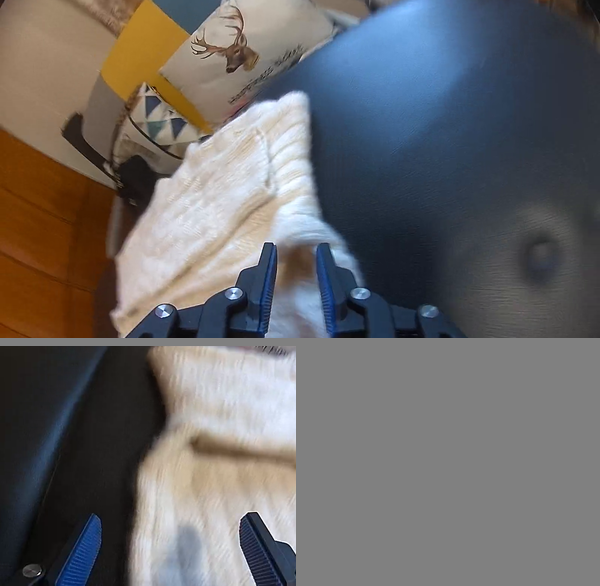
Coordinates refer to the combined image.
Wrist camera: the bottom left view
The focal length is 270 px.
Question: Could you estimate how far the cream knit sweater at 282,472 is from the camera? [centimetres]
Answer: Its depth is about 19.5 cm.

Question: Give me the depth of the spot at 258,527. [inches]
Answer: The spot at 258,527 sits about 4.0 in away.

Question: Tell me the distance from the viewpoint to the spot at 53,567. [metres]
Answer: It's 0.082 m away.

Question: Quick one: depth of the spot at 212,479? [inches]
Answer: 7.2 in.

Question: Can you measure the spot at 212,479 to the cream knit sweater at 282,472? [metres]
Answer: ~0.063 m

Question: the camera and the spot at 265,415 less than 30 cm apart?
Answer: yes

